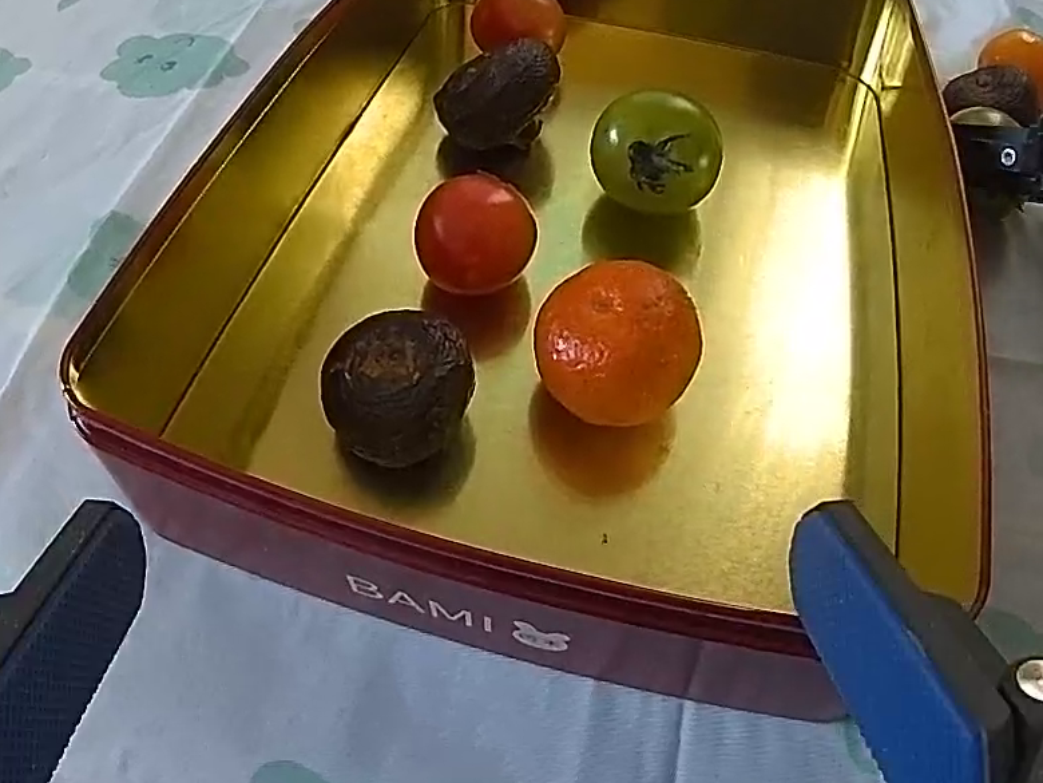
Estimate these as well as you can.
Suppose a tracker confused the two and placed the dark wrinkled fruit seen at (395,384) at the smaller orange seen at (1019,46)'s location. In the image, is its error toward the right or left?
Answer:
Right.
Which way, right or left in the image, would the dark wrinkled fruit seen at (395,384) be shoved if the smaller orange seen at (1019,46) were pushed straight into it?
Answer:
Left.
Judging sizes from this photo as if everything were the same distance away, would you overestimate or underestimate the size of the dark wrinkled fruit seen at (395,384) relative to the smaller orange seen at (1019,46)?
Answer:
Overestimate.
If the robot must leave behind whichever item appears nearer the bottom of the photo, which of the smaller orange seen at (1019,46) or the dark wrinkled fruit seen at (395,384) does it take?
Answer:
The smaller orange.
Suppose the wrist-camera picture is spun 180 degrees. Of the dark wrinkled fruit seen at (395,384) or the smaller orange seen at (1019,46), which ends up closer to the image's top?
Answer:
The dark wrinkled fruit.
